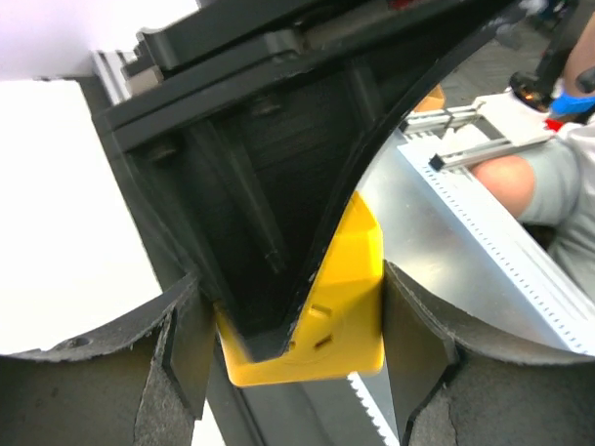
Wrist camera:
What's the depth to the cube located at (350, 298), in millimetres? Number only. 126
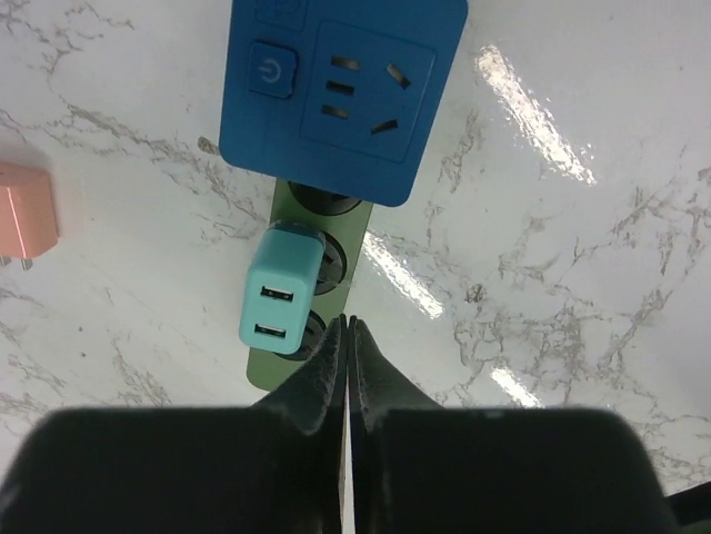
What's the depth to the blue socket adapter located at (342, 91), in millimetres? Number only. 118
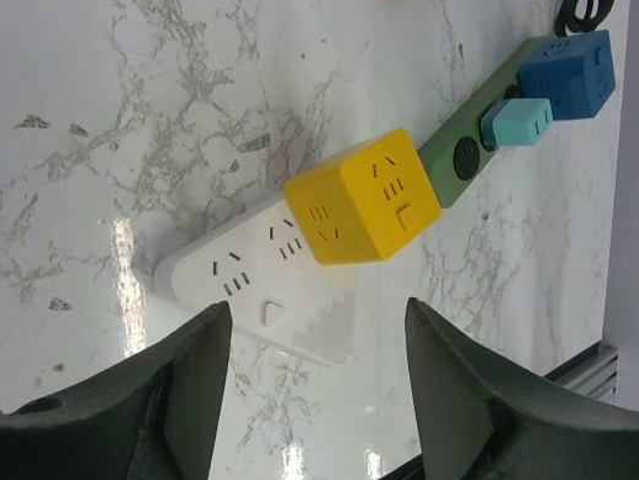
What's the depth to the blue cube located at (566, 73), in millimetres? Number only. 419
